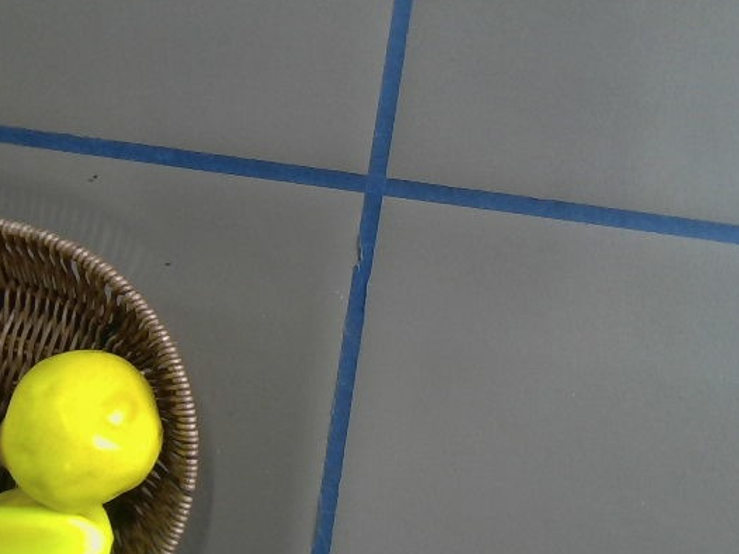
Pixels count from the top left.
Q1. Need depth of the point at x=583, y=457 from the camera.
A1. 358 millimetres

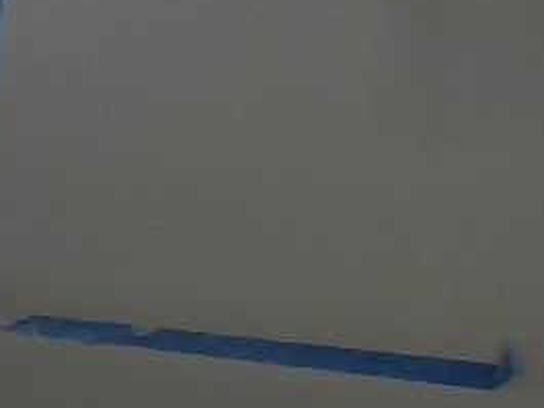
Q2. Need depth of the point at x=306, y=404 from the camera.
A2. 416 millimetres

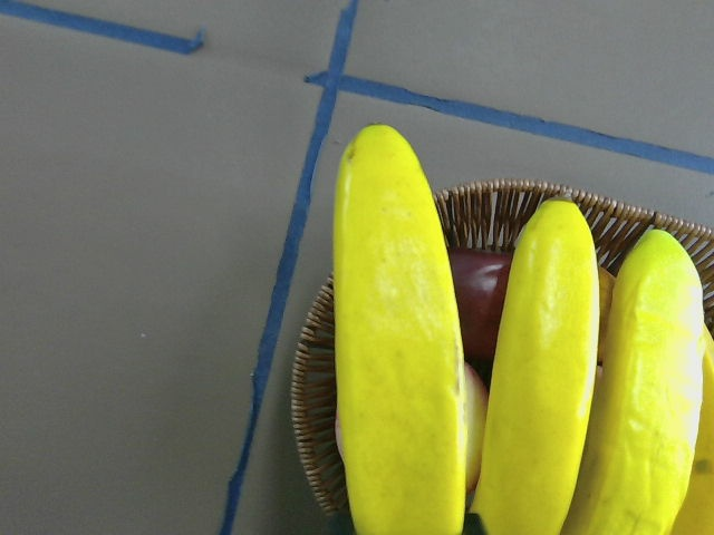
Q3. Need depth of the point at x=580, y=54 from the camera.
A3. 323 millimetres

